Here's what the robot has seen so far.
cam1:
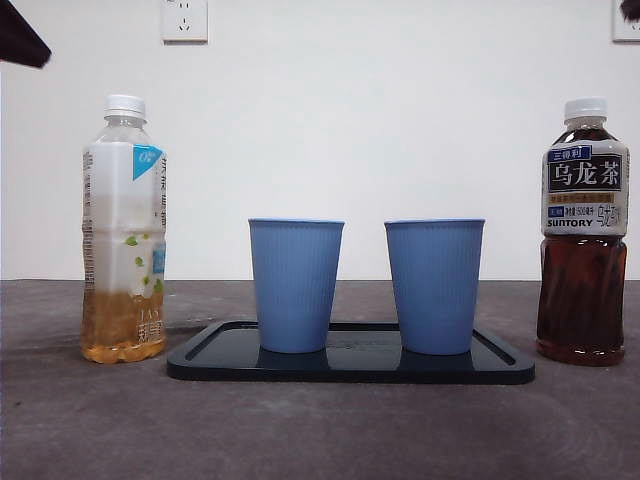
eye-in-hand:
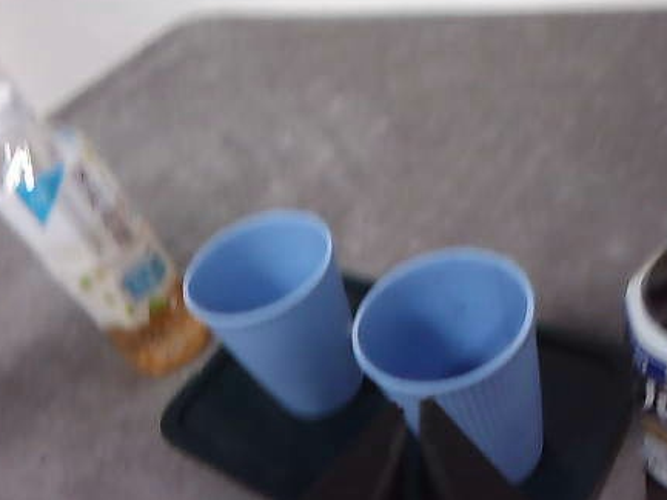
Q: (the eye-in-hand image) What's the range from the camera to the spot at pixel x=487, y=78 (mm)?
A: 652 millimetres
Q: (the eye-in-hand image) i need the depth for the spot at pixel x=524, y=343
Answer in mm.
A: 276 millimetres
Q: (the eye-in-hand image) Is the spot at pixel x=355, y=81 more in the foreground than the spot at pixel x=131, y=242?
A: no
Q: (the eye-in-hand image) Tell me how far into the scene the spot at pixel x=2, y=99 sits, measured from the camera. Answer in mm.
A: 346 millimetres
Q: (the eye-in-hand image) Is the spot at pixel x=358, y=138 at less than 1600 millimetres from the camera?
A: yes
